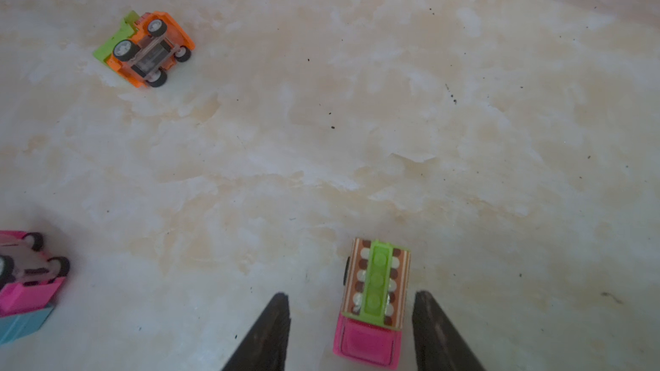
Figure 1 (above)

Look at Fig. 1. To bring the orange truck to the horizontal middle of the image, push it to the right.
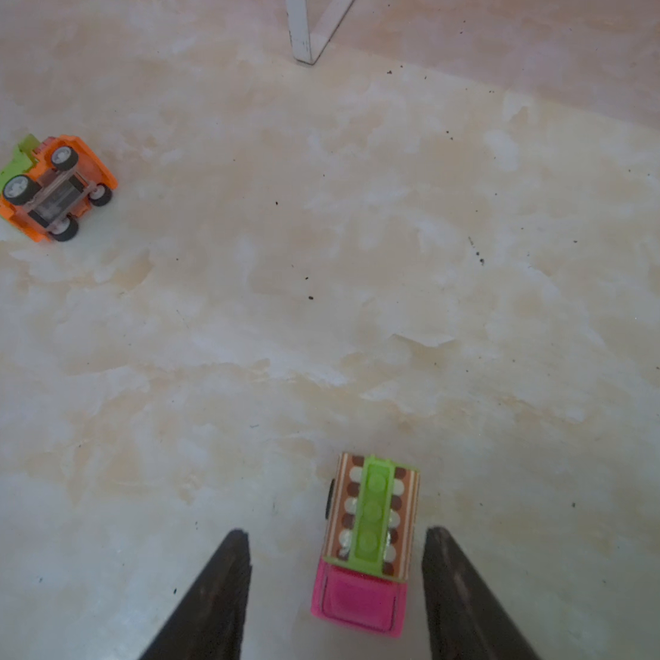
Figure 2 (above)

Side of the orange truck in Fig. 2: left.
